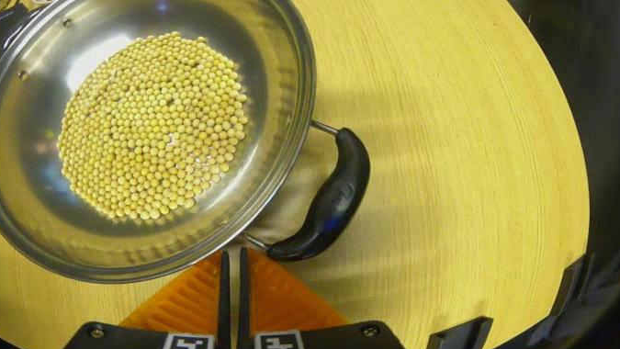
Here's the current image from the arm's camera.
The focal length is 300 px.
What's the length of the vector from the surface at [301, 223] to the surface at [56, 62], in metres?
0.265
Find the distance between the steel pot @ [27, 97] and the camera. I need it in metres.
0.158
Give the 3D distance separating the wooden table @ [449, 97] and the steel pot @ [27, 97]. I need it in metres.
0.375
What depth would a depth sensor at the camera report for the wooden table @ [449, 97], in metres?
0.228
